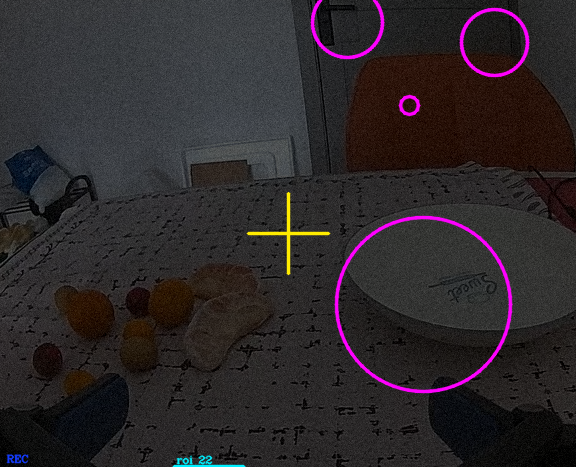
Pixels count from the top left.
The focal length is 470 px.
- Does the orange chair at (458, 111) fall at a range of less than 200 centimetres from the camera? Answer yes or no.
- yes
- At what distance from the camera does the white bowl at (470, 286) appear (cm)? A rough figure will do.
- about 36 centimetres
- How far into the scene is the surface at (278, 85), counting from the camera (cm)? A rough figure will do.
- about 182 centimetres
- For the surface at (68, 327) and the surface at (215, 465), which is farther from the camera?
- the surface at (68, 327)
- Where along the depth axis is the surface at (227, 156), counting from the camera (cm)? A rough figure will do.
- about 193 centimetres
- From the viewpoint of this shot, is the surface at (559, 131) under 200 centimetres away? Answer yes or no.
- yes
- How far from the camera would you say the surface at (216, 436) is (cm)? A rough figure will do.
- about 26 centimetres
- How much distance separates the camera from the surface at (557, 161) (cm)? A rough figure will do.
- about 81 centimetres
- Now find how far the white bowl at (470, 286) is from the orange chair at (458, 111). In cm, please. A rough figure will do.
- about 64 centimetres
